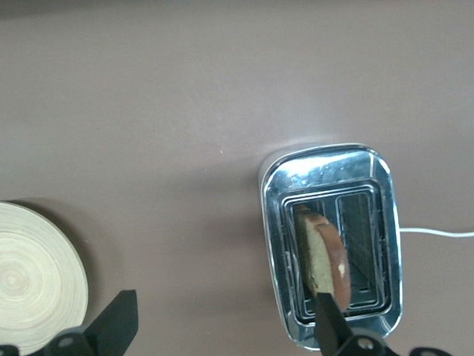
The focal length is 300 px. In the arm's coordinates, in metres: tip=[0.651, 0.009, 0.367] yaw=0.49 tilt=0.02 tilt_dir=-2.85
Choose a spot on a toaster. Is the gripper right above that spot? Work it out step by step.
Toaster: at (361, 168)
Going straight down, the gripper lands at: (245, 199)
Offset right in the picture ≈ 0.135 m
Offset up in the picture ≈ 0.060 m
Picture right, in the arm's axes = (cos(yaw), sin(yaw)) = (cos(0.49), sin(0.49)) = (0.882, 0.471)
Picture up, in the arm's axes = (-sin(yaw), cos(yaw)) = (-0.471, 0.882)
Move = offset right × picture right + offset up × picture up = 0.135 × (0.882, 0.471) + 0.060 × (-0.471, 0.882) = (0.091, 0.117) m
Goal = tip + move = (0.651, 0.009) + (0.091, 0.117) = (0.742, 0.126) m
Distance to move = √(0.091² + 0.117²) = 0.148 m
Lined up (within 0.02 m)? 0.148 ≥ 0.02, so no
